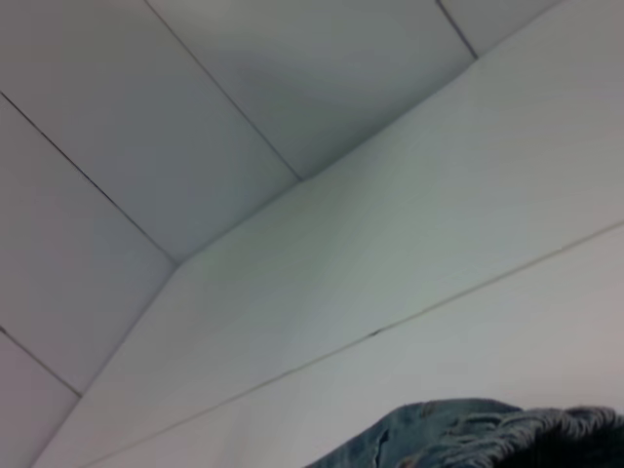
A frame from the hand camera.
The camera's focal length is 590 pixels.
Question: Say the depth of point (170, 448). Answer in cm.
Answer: 63.4 centimeters

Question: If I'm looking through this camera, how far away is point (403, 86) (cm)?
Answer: 100.4 centimeters

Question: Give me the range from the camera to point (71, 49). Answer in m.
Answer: 1.084 meters

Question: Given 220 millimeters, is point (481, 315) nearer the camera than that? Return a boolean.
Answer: False

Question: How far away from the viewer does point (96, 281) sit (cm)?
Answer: 116.6 centimeters

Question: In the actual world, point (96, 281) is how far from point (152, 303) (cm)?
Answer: 13.1 centimeters

